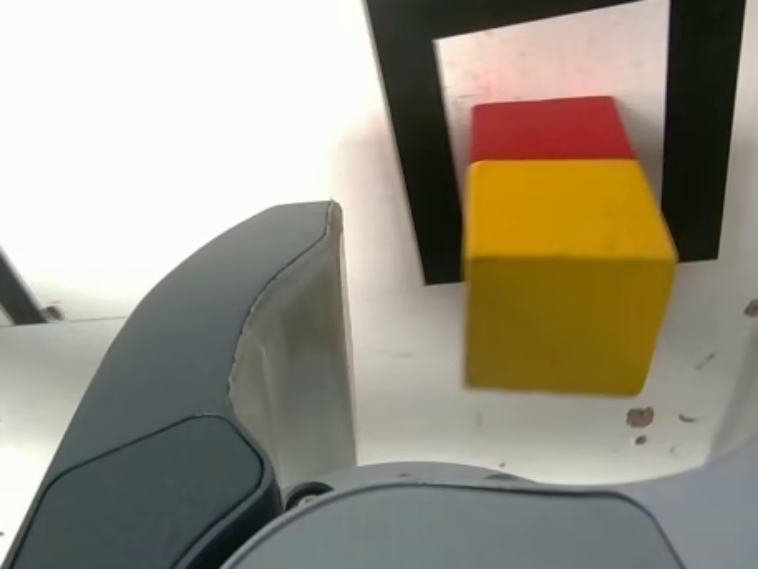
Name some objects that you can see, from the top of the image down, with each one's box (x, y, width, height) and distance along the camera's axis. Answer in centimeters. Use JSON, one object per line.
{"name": "red block", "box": [469, 96, 166, 67], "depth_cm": 17.2}
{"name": "yellow cube", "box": [464, 159, 213, 236], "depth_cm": 12.8}

